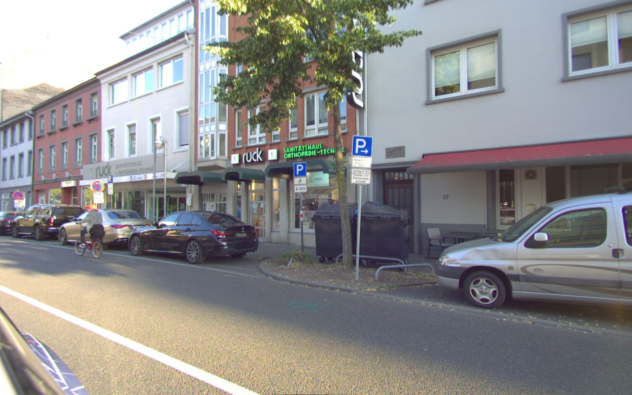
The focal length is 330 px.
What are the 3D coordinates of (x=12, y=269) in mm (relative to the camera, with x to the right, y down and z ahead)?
(-7100, 1691, 7803)

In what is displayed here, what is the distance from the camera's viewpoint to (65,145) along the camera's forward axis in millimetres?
25109

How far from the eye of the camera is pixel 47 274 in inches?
284

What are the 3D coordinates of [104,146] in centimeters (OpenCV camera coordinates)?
(-1335, -309, 2120)

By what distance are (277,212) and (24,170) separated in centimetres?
2904

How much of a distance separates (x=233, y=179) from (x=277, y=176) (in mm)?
2243

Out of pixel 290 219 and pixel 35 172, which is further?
pixel 35 172

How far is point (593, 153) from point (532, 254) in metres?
3.34

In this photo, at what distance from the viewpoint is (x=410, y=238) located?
26.4 feet

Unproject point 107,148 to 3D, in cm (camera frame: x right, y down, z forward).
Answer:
(-1315, -301, 2117)

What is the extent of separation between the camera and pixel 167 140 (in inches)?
686

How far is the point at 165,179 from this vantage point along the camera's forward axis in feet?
47.2

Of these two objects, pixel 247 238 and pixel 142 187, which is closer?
pixel 247 238

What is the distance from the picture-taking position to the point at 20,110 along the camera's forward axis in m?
34.5

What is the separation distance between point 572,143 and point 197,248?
31.6ft

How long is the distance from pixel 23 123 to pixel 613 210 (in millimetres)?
39890

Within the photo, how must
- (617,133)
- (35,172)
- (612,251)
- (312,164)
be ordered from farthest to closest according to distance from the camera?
(35,172) → (312,164) → (617,133) → (612,251)

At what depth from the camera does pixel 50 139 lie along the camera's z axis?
26.2m

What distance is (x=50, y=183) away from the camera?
1017 inches

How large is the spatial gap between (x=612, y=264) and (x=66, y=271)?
10073 millimetres

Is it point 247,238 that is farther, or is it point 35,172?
point 35,172

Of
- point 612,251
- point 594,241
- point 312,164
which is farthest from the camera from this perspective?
point 312,164

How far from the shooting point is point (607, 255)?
4.24 m
